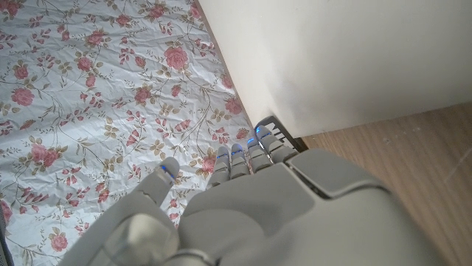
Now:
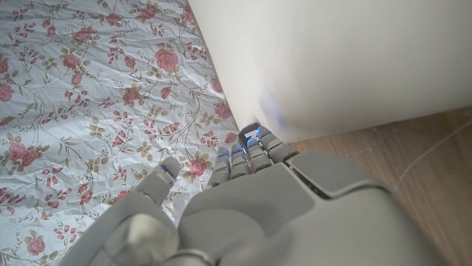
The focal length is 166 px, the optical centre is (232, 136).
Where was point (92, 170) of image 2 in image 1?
[108, 169]
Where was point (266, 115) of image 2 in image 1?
[283, 108]
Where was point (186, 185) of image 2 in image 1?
[200, 182]
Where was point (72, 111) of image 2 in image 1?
[87, 112]
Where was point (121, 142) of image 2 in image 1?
[134, 141]
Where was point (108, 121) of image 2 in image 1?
[121, 121]
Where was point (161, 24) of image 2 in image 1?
[169, 22]
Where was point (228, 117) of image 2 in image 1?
[239, 113]
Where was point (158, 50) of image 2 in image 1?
[168, 48]
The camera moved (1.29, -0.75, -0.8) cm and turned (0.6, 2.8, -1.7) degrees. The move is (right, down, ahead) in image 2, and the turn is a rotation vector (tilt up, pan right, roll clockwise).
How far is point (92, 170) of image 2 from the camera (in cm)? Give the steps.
In image 1: (108, 169)
Lens distortion: small
Without the rotation = (108, 169) rotated by (-0.6, -2.8, 1.7) degrees = (94, 168)
Shift in x = 94 − 92 = 2 px, too small to triangulate
Depth ≈ 52.8 cm
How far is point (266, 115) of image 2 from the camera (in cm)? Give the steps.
In image 1: (283, 108)
Lens distortion: small
Without the rotation = (283, 108) rotated by (-0.6, -2.8, 1.7) degrees = (275, 112)
Shift in x = 275 − 266 = 9 px, too small to triangulate
Depth ≈ 24.9 cm
